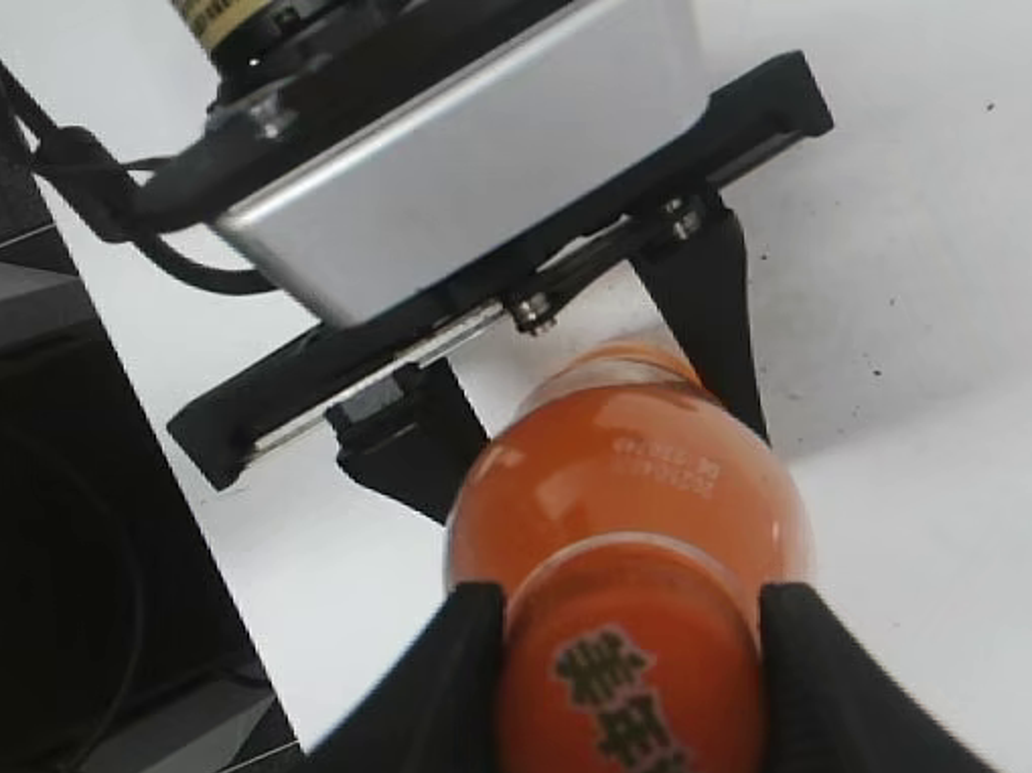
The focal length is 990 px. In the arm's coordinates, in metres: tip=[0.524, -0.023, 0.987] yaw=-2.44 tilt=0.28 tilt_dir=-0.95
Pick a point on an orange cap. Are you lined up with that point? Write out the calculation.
Orange cap: pixel (629, 705)
Spot straight below the gripper: (636, 659)
Error right in the picture ≈ -0.001 m
Error up in the picture ≈ 0.002 m
Picture right, in the arm's axes = (cos(yaw), sin(yaw)) = (cos(-2.44), sin(-2.44)) = (-0.764, -0.645)
Picture up, in the arm's axes = (-sin(yaw), cos(yaw)) = (0.645, -0.764)
Move = error right × picture right + error up × picture up = -0.001 × (-0.764, -0.645) + 0.002 × (0.645, -0.764) = (0.002, -0.001) m
New position = tip + move = (0.524, -0.023) + (0.002, -0.001) = (0.526, -0.024) m
Length of the move = √(0.002² + (-0.001)²) = 0.002 m
Lined up (within 0.02 m)? 0.002 < 0.02, so yes
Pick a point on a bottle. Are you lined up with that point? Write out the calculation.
Bottle: pixel (629, 516)
Spot straight below the gripper: (636, 659)
Error right in the picture ≈ 0.000 m
Error up in the picture ≈ 0.013 m
Picture right, in the arm's axes = (cos(yaw), sin(yaw)) = (cos(-2.44), sin(-2.44)) = (-0.764, -0.645)
Picture up, in the arm's axes = (-sin(yaw), cos(yaw)) = (0.645, -0.764)
Move = error right × picture right + error up × picture up = 0.000 × (-0.764, -0.645) + 0.013 × (0.645, -0.764) = (0.008, -0.010) m
New position = tip + move = (0.524, -0.023) + (0.008, -0.010) = (0.532, -0.033) m
Length of the move = √(0.008² + (-0.010)²) = 0.013 m
Lined up (within 0.02 m)? 0.013 < 0.02, so yes
